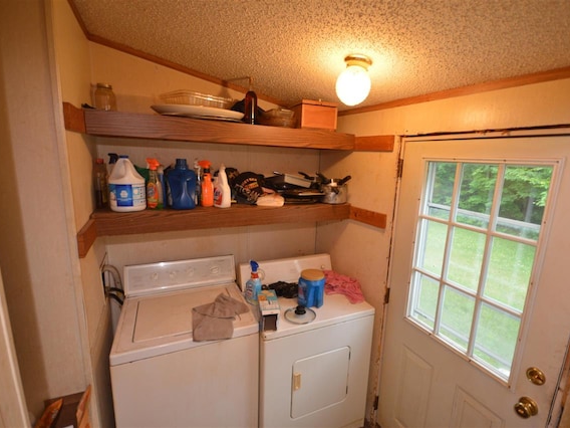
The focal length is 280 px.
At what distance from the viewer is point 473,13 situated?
0.74 meters

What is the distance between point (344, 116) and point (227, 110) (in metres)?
0.89

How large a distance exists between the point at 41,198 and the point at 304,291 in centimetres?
124

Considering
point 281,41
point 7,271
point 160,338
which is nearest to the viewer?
point 7,271

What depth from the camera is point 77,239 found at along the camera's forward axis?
1.00 m

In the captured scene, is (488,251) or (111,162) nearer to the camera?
(488,251)

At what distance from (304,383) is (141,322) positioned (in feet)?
2.99

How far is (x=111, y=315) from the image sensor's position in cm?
170

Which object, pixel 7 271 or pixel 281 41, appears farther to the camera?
pixel 281 41

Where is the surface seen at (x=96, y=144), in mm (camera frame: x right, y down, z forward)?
(-983, -366, 1532)

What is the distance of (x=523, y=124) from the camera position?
1.00 meters

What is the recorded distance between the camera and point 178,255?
182 centimetres

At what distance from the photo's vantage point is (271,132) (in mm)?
1456

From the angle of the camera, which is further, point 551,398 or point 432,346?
point 432,346

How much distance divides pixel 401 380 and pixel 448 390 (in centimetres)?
31

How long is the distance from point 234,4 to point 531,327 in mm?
1535

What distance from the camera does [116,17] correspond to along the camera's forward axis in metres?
1.16

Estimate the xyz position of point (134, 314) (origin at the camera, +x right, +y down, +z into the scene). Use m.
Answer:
(-0.76, 0.51, 1.47)

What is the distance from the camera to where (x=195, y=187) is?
1.47 m

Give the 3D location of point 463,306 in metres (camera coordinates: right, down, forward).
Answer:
(0.83, 0.43, 1.27)

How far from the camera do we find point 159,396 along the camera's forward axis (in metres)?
1.31

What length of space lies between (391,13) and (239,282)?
159 cm

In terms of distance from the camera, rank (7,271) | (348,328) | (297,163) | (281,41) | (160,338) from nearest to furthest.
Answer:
(7,271)
(281,41)
(160,338)
(348,328)
(297,163)
